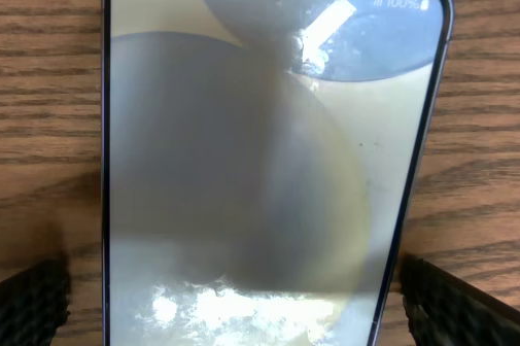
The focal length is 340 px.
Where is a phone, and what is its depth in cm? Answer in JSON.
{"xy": [272, 71], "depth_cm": 7.4}
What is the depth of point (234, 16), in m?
0.07
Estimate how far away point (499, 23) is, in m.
0.08
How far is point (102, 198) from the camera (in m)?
0.09
